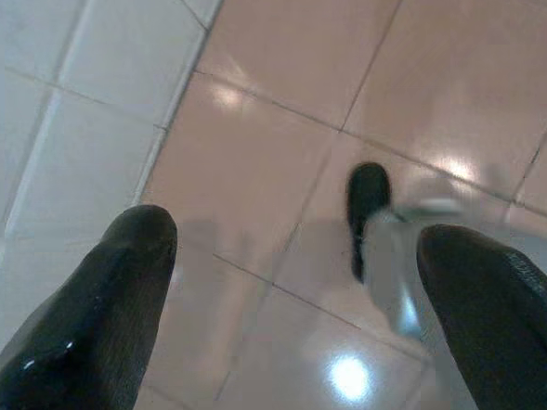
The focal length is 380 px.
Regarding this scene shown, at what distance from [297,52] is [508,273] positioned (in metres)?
0.61

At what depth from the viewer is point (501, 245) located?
3.20 inches

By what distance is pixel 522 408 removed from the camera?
0.214 feet

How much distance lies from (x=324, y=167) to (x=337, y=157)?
2.7cm

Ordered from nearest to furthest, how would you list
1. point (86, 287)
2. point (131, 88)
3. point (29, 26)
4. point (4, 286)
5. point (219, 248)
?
point (86, 287), point (29, 26), point (4, 286), point (131, 88), point (219, 248)

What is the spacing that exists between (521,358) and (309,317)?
0.61 meters

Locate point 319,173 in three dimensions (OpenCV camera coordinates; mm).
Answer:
(77, -52, 630)

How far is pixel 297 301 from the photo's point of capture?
65.3cm

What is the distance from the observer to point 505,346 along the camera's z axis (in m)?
0.07

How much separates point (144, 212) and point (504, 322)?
0.08 m

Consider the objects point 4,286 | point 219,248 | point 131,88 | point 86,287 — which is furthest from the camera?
point 219,248

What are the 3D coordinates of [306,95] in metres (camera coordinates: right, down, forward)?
(0.053, -0.180, 0.621)

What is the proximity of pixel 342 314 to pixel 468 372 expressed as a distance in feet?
1.93

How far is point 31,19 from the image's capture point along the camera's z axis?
0.37 meters

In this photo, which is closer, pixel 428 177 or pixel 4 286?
pixel 4 286

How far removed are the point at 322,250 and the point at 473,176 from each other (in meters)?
0.27

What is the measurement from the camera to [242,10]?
24.50 inches

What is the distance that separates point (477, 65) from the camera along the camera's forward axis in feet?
1.90

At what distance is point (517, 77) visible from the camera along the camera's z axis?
0.57 meters

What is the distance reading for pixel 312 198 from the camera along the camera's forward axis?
63.5 cm

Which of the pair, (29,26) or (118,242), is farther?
(29,26)

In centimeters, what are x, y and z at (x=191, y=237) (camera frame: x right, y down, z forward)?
(-14.4, 5.8, 66.9)

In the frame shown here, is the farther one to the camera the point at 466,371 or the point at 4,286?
the point at 4,286
